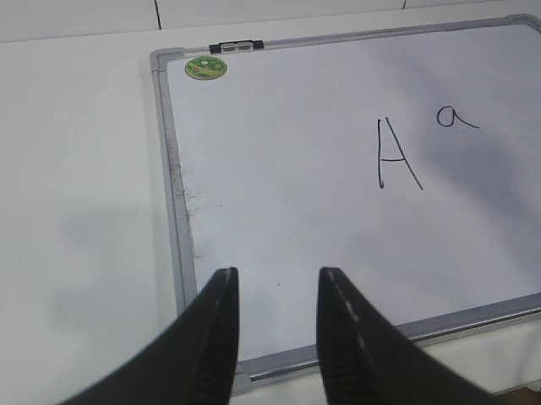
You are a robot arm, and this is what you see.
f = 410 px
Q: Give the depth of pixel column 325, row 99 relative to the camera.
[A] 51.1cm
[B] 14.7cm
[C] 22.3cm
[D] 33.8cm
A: [A] 51.1cm
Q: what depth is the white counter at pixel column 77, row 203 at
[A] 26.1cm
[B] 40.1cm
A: [B] 40.1cm
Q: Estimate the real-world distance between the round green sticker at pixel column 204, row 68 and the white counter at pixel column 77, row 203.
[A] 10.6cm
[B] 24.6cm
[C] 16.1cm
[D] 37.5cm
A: [B] 24.6cm
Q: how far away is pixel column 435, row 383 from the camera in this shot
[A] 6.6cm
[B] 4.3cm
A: [A] 6.6cm
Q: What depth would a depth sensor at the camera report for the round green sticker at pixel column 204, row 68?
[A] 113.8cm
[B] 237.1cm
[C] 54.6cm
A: [C] 54.6cm
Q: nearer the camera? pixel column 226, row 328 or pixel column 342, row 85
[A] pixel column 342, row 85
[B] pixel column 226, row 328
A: [B] pixel column 226, row 328
